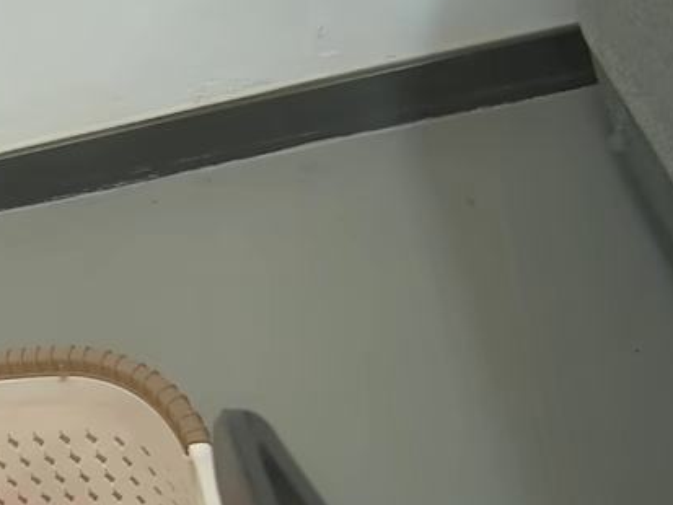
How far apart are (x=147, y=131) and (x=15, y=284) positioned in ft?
0.46

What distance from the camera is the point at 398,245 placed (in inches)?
20.40

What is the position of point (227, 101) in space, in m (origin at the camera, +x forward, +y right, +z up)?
(0.559, -0.072, 0.100)

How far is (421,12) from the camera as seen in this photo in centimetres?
54.1

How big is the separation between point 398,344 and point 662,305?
13.0cm

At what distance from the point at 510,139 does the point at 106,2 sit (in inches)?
10.39

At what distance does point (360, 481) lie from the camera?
16.32 inches

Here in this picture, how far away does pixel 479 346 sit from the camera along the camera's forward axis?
1.527 ft

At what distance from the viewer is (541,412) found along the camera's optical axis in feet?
1.43

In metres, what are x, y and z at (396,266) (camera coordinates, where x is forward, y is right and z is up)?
(0.507, 0.034, -0.010)

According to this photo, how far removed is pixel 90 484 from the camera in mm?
352

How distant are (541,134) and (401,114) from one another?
0.279ft

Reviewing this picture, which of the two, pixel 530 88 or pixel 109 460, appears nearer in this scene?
pixel 109 460

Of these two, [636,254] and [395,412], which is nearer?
[395,412]

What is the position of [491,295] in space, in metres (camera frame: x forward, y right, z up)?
(0.487, 0.083, -0.026)

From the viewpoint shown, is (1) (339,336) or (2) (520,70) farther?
(2) (520,70)

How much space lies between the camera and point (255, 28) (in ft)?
1.73

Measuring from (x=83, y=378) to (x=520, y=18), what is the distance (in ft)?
1.22

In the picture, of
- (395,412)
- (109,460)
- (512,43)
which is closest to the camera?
(109,460)

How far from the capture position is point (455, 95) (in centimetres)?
57.8

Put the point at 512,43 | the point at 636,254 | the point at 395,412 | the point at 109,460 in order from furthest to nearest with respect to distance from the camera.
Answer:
1. the point at 512,43
2. the point at 636,254
3. the point at 395,412
4. the point at 109,460

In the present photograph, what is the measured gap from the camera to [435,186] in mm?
548

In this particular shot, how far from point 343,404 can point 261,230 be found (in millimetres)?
144
